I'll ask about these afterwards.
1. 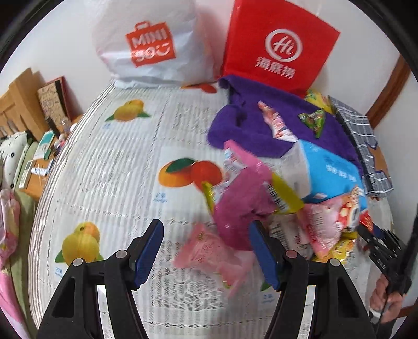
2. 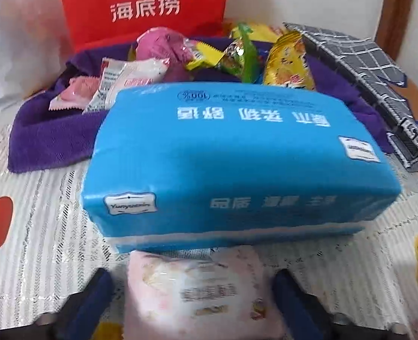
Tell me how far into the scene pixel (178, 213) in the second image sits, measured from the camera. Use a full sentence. The z-distance from the camera to pixel (178, 213) in the second image is 8.7 centimeters.
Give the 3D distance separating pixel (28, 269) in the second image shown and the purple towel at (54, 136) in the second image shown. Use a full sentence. In the real scene, pixel (28, 269) in the second image shown and the purple towel at (54, 136) in the second image shown are separated by 9.6 centimeters, point to point.
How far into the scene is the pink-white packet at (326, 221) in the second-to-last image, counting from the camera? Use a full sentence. The depth at the pink-white packet at (326, 221) in the second-to-last image is 13.2 centimeters.
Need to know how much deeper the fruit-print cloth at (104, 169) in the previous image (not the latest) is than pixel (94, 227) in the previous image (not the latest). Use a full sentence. Relative to the camera, the fruit-print cloth at (104, 169) in the previous image (not the latest) is deeper than pixel (94, 227) in the previous image (not the latest) by 3.9 centimeters.
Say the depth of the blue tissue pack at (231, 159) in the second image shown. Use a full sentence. The blue tissue pack at (231, 159) in the second image shown has a depth from the camera of 8.7 centimeters.
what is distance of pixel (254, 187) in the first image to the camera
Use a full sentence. From where the picture was taken, pixel (254, 187) in the first image is about 13.7 centimeters away.
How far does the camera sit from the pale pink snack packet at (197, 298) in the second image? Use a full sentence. The range from the camera to the pale pink snack packet at (197, 298) in the second image is 8.7 centimeters.
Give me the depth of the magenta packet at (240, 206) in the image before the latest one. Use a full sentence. In camera coordinates, the magenta packet at (240, 206) in the image before the latest one has a depth of 13.3 centimeters.
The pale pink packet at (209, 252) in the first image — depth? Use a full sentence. The z-distance from the camera to the pale pink packet at (209, 252) in the first image is 13.8 centimeters.
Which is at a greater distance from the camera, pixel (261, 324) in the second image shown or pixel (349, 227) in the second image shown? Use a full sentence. Checking pixel (261, 324) in the second image shown against pixel (349, 227) in the second image shown, the farther from the camera turns out to be pixel (349, 227) in the second image shown.
